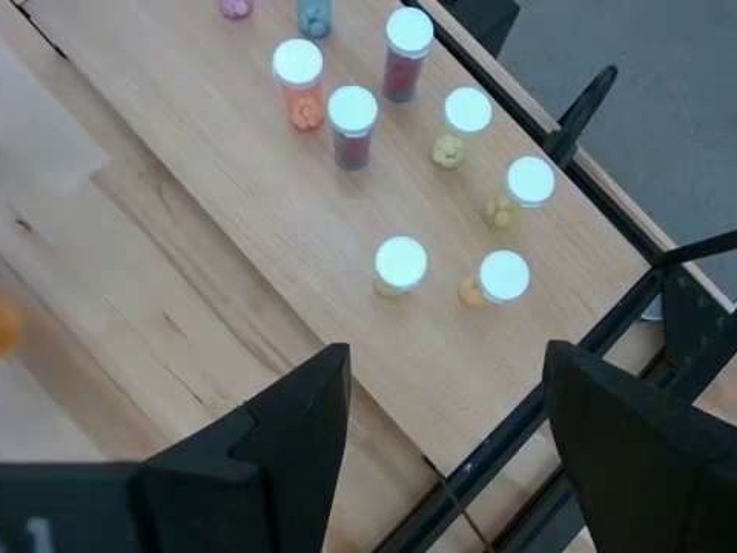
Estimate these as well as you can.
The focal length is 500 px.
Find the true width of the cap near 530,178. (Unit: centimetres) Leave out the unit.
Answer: 2.6
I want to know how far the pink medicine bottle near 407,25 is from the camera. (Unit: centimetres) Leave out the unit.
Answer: 27.6
